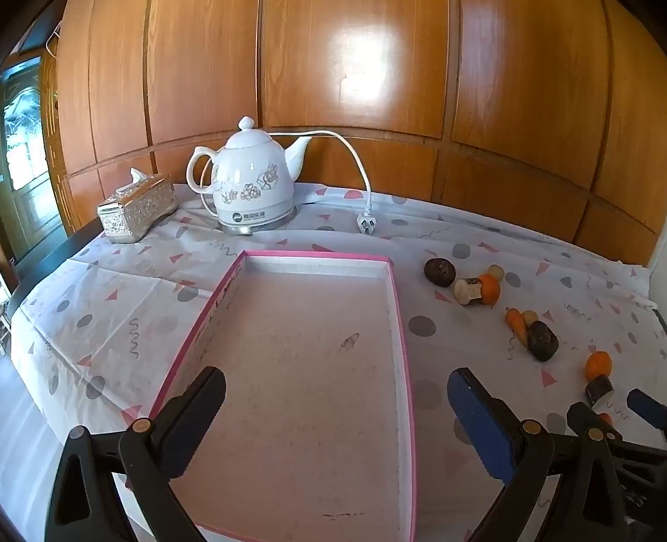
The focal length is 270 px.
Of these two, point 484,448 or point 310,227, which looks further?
point 310,227

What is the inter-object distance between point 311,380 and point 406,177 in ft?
1.440

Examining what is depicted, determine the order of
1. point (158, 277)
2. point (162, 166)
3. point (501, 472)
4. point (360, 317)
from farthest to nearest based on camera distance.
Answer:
point (162, 166) → point (158, 277) → point (360, 317) → point (501, 472)

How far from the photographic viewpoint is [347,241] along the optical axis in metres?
0.387

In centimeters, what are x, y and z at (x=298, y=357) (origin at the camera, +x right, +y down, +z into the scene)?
(-3.1, 7.7, 23.0)

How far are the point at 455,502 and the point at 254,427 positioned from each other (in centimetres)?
16.2

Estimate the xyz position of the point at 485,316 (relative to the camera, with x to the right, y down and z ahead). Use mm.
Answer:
(186, 53, 287)

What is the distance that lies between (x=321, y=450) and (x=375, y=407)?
0.056 metres

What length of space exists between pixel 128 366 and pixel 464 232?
54.8cm

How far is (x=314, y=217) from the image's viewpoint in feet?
1.574

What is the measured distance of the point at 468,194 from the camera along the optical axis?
48.5 centimetres

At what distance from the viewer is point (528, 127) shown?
36.4 centimetres

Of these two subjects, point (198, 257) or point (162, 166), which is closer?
point (198, 257)

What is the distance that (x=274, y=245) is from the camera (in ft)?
1.274

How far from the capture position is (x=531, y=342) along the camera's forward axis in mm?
233

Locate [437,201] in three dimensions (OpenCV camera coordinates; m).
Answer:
(0.215, -0.146, 0.513)

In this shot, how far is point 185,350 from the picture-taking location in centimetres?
20.1

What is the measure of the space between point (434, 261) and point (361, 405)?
22.0 cm

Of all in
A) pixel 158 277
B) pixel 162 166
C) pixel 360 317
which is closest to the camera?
pixel 360 317

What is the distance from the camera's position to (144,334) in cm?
24.5

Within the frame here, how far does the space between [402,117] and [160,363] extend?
0.538 m

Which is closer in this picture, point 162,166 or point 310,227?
point 310,227

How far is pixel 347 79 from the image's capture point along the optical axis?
1.367 ft
